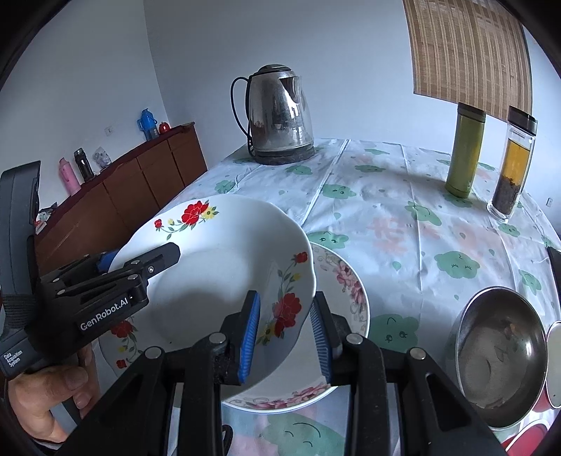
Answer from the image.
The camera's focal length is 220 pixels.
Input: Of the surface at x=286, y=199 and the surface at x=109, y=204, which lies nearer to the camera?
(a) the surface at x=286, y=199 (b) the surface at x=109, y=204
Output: (a)
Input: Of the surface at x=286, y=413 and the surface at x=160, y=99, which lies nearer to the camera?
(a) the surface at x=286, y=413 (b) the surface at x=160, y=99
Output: (a)
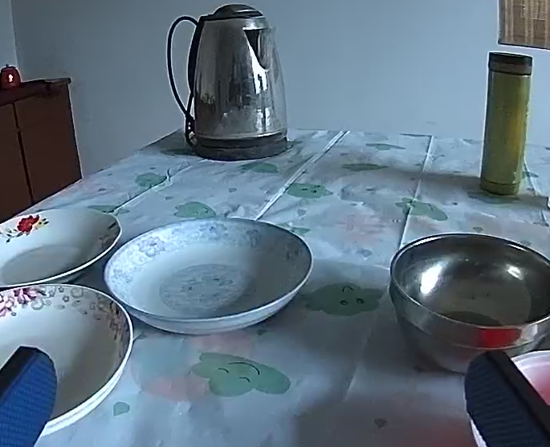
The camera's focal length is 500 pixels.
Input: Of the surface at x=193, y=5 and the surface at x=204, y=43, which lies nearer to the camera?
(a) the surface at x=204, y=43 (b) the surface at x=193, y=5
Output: (a)
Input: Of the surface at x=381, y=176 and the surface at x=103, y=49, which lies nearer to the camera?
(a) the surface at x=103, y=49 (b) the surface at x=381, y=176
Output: (b)
